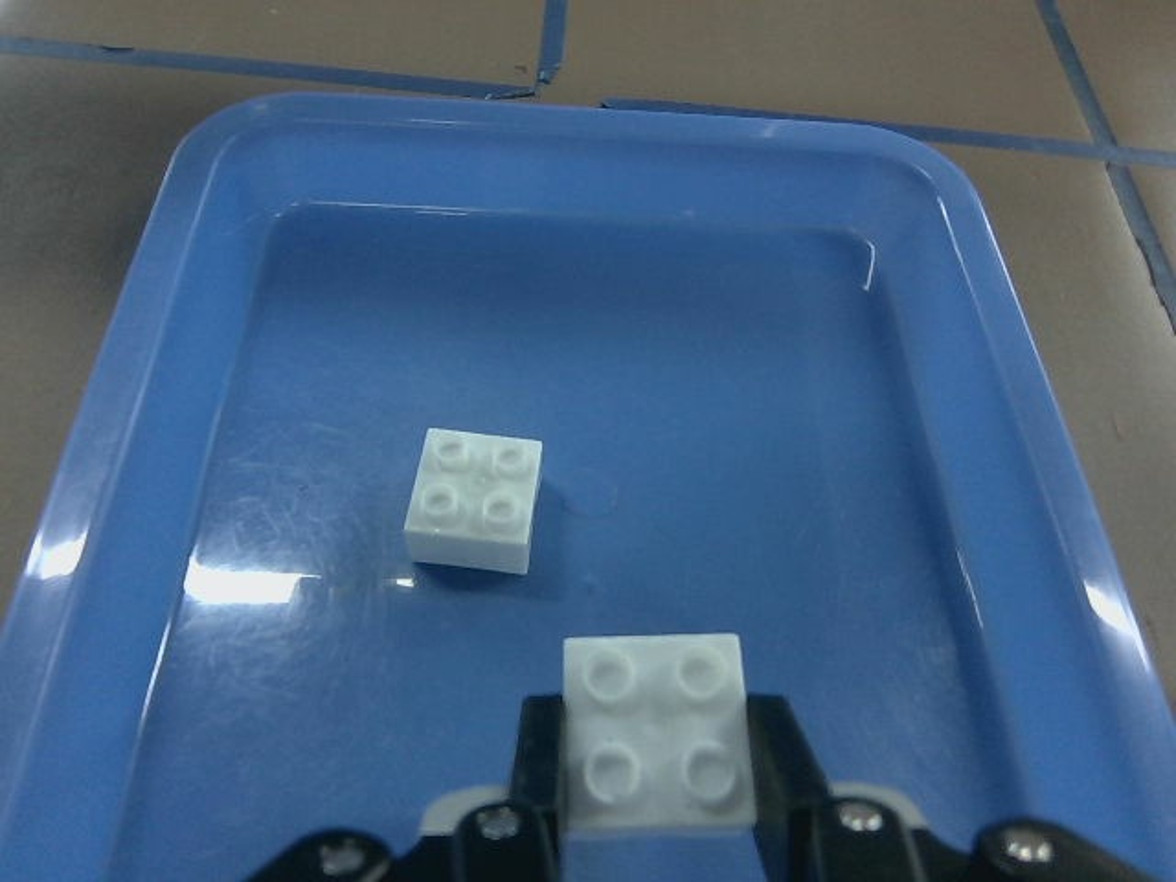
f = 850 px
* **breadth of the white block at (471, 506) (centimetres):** 3.2
